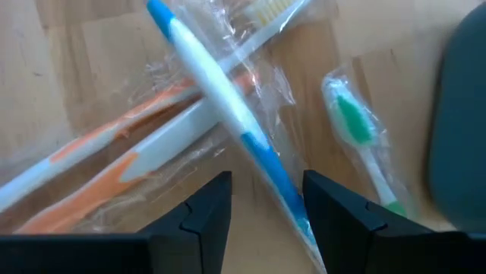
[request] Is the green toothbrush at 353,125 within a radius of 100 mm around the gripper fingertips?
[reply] yes
